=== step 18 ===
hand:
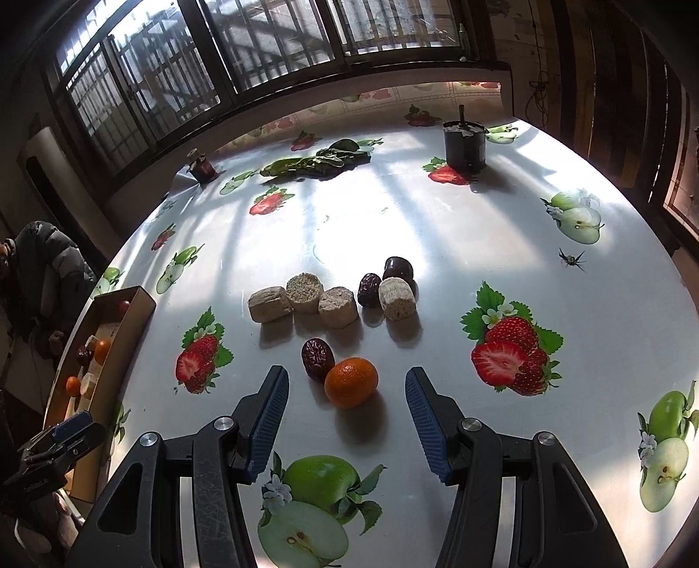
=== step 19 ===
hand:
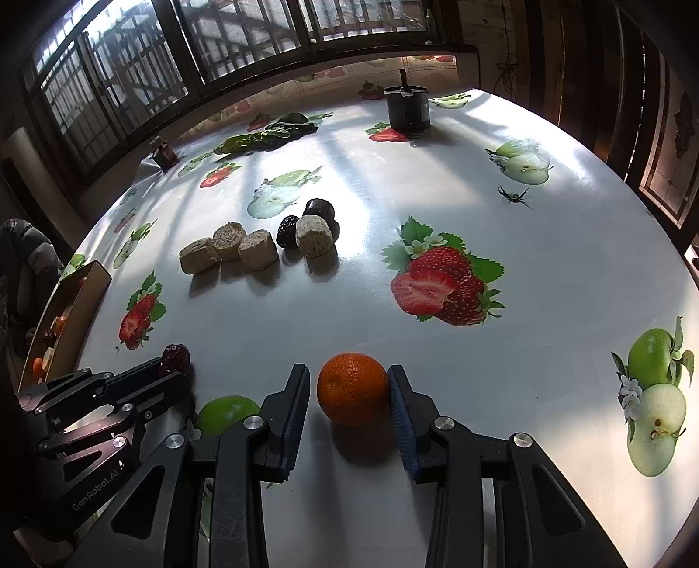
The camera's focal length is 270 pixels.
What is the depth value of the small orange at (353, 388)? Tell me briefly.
Maybe 103 mm.

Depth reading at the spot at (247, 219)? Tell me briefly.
Approximately 243 mm.

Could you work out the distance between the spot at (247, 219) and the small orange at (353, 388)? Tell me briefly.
It comes to 207 mm.

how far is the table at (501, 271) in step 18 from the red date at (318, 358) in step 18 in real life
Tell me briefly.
It comes to 162 mm.

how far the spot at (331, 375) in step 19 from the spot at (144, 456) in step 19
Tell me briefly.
Roughly 153 mm in a straight line.

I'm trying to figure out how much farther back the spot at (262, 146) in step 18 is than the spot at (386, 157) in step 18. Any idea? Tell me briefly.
The spot at (262, 146) in step 18 is 202 mm farther back.

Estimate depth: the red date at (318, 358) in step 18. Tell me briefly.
The red date at (318, 358) in step 18 sits about 175 mm away.

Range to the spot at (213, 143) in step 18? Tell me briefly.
About 1106 mm.

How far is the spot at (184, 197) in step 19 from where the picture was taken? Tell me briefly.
337 mm from the camera.

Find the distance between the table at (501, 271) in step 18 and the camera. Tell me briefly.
Close to 195 mm.

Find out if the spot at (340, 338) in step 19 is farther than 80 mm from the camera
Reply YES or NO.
YES

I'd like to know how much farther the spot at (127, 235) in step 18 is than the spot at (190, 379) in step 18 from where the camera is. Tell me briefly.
1343 mm more distance.

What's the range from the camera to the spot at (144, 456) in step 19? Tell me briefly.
It's roughly 122 mm from the lens.

